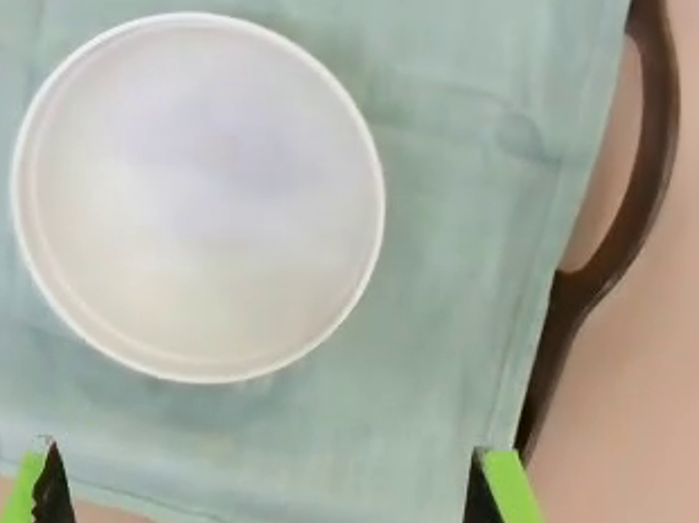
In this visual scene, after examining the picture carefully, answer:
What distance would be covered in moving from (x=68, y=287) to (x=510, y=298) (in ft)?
0.51

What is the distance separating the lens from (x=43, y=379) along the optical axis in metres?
0.30

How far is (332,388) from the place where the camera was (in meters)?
0.31

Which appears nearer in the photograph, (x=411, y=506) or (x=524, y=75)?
(x=524, y=75)

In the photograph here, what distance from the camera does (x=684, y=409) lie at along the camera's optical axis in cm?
31.6

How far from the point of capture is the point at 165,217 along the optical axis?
0.29 m

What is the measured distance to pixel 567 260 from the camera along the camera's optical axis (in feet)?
0.97

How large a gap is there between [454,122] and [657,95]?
71 millimetres

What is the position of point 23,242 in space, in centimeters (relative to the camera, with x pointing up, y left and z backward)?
(0.6, 10.2, -24.3)

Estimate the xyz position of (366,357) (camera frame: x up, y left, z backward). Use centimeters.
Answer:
(-3.6, -0.7, -30.9)

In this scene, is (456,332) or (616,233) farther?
(456,332)

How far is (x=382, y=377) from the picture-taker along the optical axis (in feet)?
1.02

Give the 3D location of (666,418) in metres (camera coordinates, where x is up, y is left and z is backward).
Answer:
(-0.064, -0.131, -0.317)

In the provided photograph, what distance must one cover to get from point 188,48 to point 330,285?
0.312ft

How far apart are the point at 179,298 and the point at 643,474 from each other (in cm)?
20.5

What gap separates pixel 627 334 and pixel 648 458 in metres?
0.06

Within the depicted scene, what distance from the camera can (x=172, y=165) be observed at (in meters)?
0.28

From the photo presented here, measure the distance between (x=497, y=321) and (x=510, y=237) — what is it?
0.03 metres

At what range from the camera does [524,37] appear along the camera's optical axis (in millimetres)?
270

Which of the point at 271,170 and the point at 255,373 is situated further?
the point at 271,170

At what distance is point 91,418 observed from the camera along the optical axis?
0.30 metres
